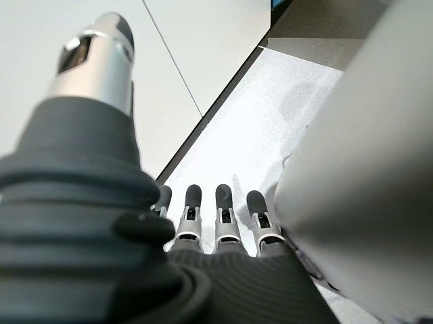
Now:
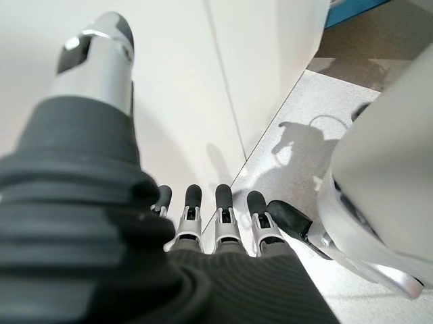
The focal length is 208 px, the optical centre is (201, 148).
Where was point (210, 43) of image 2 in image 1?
out of view
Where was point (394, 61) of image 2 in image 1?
[335, 41]
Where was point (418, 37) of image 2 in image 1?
[359, 21]
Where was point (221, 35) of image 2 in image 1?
out of view
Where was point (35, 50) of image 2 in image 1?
out of view
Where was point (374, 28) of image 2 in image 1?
[322, 14]
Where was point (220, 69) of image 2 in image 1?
[152, 16]
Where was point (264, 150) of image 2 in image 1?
[220, 113]
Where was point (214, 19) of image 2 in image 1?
out of view
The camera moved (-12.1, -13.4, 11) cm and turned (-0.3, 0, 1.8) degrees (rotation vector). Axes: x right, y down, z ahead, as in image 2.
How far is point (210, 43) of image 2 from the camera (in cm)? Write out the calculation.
In image 1: out of view, so can't triangulate
Estimated depth ≈ 23.5 cm
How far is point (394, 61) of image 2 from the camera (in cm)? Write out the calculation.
In image 1: (335, 41)
Lens distortion: too large to triangulate
Estimated depth ≈ 64.5 cm
